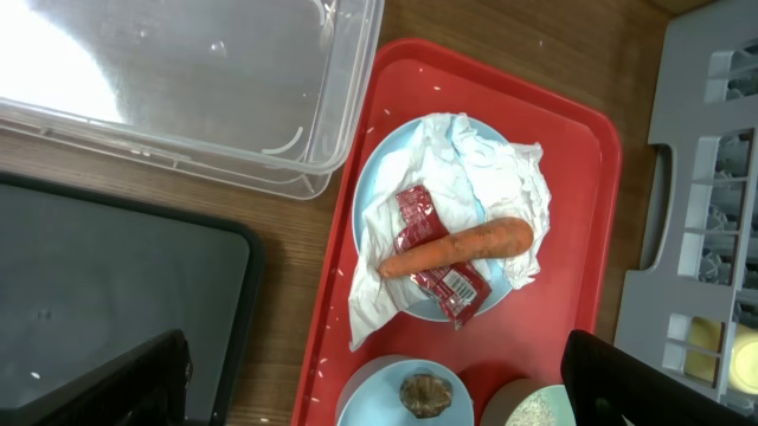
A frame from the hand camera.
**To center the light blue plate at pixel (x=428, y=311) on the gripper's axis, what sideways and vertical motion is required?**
right: 4.3 centimetres and down: 15.4 centimetres

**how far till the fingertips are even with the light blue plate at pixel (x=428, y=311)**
19.6 centimetres

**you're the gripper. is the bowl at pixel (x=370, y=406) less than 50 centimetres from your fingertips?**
yes

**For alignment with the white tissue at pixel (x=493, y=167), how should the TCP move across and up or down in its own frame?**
right: 10.5 centimetres and down: 4.5 centimetres

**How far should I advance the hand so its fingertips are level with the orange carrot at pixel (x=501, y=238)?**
22.2 centimetres

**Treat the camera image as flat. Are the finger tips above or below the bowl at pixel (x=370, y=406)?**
above

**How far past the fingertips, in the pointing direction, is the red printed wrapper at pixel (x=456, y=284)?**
21.1 centimetres

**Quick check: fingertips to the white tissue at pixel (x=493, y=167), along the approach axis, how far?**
26.8 centimetres

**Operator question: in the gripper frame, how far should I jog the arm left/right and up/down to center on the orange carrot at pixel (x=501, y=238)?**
right: 10.7 centimetres and down: 9.4 centimetres

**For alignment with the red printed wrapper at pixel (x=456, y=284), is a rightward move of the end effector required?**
yes

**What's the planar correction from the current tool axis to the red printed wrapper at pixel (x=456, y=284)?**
right: 6.9 centimetres and down: 13.5 centimetres

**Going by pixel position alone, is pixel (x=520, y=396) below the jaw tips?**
yes

